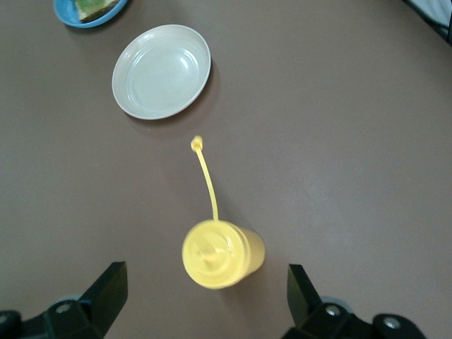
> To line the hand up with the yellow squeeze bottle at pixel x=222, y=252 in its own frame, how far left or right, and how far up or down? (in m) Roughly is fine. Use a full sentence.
To line the gripper up with the yellow squeeze bottle at pixel x=222, y=252 in its own frame, it should move 0.01 m to the right and 0.02 m down.
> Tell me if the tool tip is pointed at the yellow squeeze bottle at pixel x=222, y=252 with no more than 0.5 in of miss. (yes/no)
no
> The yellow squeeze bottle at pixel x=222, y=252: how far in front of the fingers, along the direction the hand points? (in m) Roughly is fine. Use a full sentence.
Along the tool axis, the yellow squeeze bottle at pixel x=222, y=252 sits beyond the tool tip by 0.08 m.
